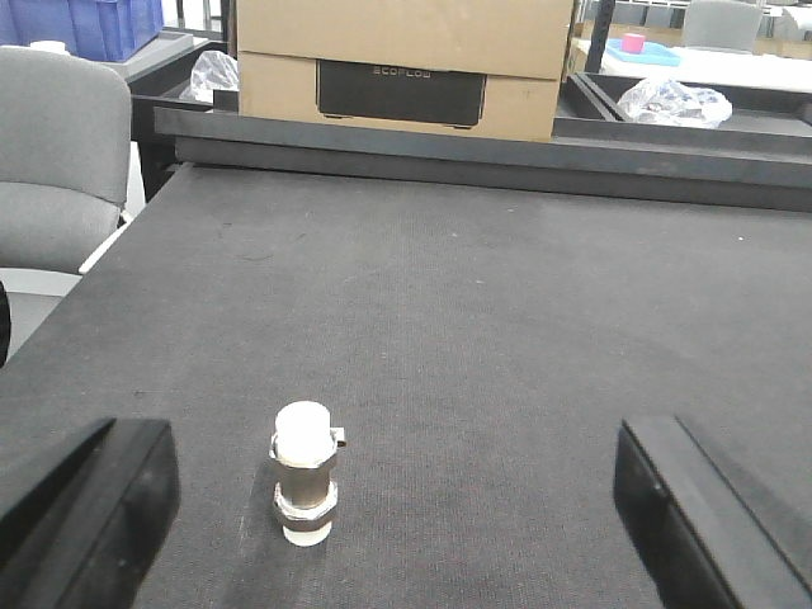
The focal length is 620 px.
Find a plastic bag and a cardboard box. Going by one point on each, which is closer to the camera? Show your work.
Plastic bag: at (655, 100), depth ≈ 166.1 cm
Cardboard box: at (376, 95), depth ≈ 89.5 cm
Comparison: 89.5 < 166.1
Answer: cardboard box
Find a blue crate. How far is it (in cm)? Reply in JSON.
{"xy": [103, 31], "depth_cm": 136.3}
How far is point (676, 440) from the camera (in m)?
0.097
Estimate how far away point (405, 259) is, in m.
0.739
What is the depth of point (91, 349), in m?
0.555
